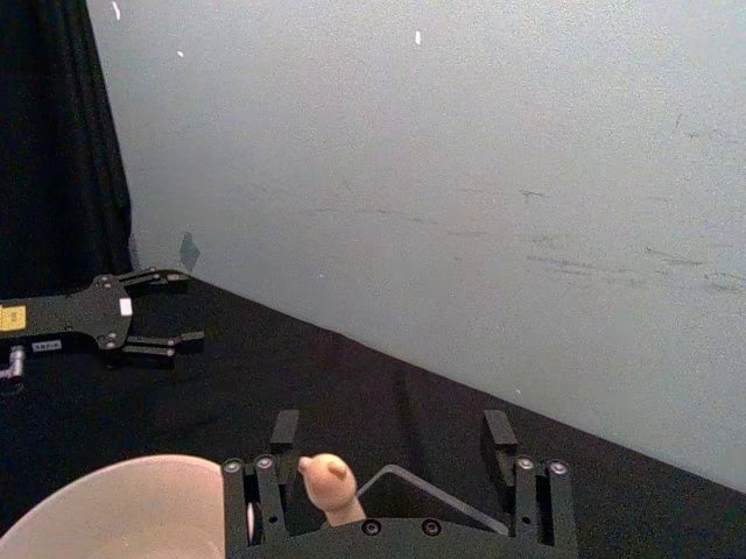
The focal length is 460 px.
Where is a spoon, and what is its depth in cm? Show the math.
Location: (328, 486)
Edge pixels: (308, 496), (356, 480)
Apparent size = √((356 - 308)² + (496 - 480)²) = 51 px
True size ≈ 1.9 cm
Distance = focal length × true size / apparent size = 460 × 1.9 / 51 = 17.1 cm
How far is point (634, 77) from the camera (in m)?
0.349
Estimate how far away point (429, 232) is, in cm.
50.4
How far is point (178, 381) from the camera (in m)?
0.522
